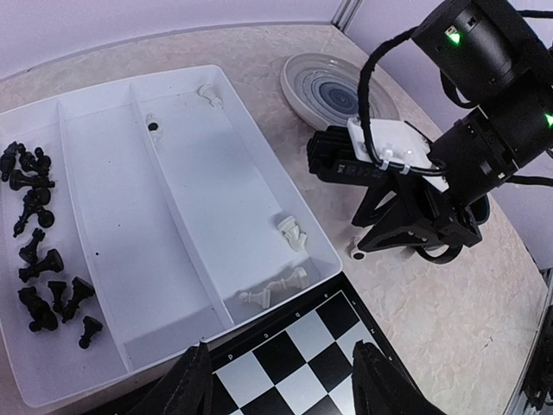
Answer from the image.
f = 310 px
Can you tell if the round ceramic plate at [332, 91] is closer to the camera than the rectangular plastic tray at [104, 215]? Nope.
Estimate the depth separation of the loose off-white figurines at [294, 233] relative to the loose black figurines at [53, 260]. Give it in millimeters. 86
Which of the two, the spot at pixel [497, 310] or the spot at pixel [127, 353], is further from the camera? spot at pixel [497, 310]
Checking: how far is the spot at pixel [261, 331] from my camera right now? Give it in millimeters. 218
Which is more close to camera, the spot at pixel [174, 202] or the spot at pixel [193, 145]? spot at pixel [174, 202]
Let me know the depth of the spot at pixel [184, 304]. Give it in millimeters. 224
